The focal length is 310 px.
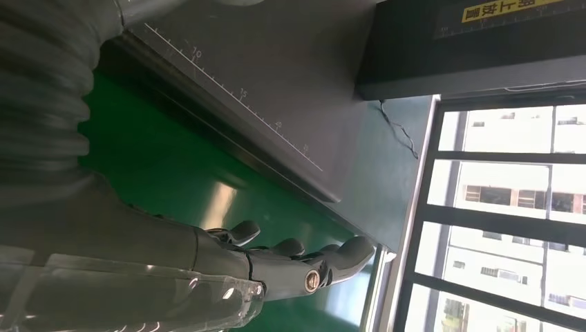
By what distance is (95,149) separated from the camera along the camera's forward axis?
23.1 centimetres

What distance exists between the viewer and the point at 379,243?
0.546 m
